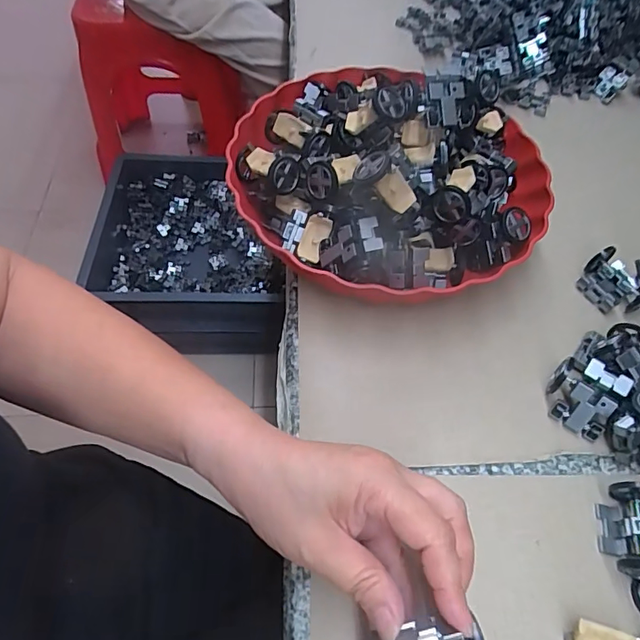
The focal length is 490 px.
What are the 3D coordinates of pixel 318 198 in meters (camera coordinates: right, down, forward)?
(-0.001, -0.086, 0.348)

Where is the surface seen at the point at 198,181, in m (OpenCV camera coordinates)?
(-0.313, -0.356, 1.264)

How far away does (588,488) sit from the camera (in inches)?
11.95

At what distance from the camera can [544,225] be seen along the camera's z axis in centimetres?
35.7

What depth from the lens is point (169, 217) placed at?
1.25m

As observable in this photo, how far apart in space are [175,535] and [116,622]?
109 millimetres

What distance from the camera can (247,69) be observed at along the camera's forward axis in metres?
1.16

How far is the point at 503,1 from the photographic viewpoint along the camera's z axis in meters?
0.54

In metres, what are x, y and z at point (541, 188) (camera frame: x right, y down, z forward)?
(0.174, -0.103, 0.379)

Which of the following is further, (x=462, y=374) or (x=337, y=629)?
(x=462, y=374)

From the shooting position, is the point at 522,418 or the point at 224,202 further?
the point at 224,202

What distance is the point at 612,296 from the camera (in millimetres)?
373

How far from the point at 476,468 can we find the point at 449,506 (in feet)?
0.25

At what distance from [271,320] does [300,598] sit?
80.4 cm

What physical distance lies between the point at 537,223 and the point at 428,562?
0.862 feet

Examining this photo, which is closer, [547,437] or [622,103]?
[547,437]

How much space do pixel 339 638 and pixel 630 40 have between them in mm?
678

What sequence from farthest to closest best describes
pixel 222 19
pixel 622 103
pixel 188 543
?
1. pixel 222 19
2. pixel 622 103
3. pixel 188 543

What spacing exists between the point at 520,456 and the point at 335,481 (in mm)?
149

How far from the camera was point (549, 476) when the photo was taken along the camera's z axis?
0.31 metres

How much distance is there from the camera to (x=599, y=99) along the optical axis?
52.5cm

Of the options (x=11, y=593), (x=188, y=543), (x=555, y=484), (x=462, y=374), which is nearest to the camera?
(x=11, y=593)

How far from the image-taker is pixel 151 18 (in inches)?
45.22
